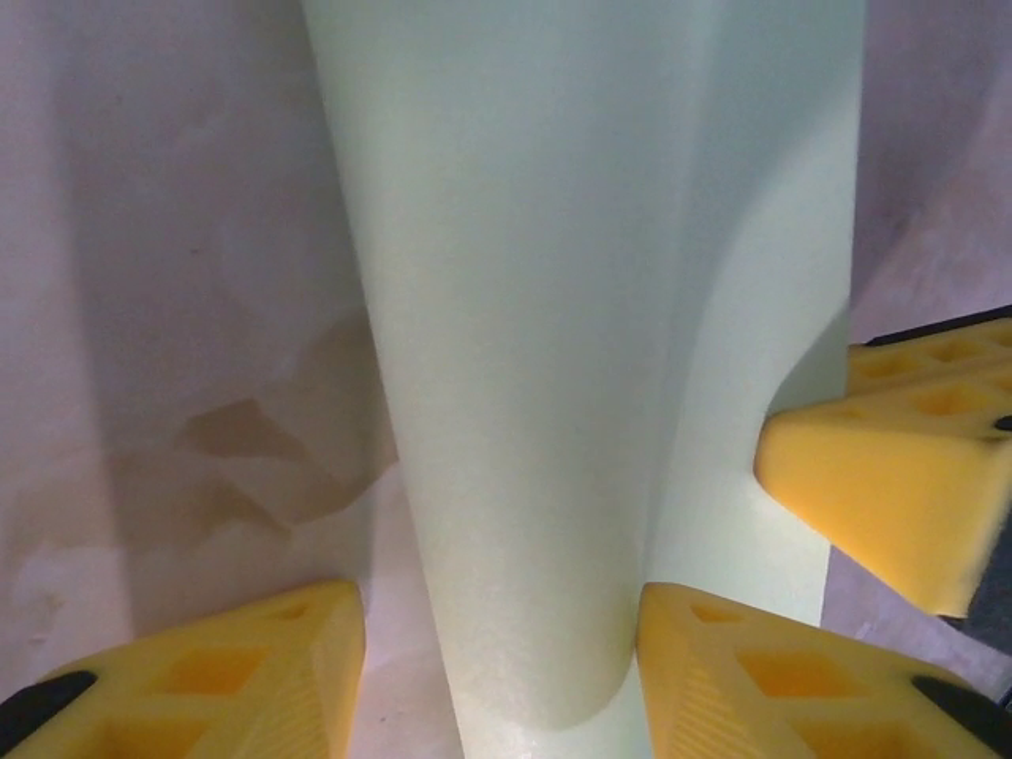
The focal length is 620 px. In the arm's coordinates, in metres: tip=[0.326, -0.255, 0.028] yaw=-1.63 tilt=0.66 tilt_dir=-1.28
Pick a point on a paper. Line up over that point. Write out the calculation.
Paper: at (598, 193)
Going straight down, the gripper lands at: (499, 610)
Offset right in the image ≈ 0.010 m
Offset up in the image ≈ 0.060 m
Image right, in the arm's axes = (cos(yaw), sin(yaw)) = (cos(-1.63), sin(-1.63)) = (-0.059, -0.998)
Image up, in the arm's axes = (-sin(yaw), cos(yaw)) = (0.998, -0.059)
Move = offset right × image right + offset up × image up = 0.010 × (-0.059, -0.998) + 0.060 × (0.998, -0.059) = (0.059, -0.014) m
Target = tip + move = (0.326, -0.255) + (0.059, -0.014) = (0.385, -0.269) m
Distance to move = √(0.059² + (-0.014)²) = 0.061 m
Lined up before the move (within 0.02 m)? 0.061 ≥ 0.02, so no
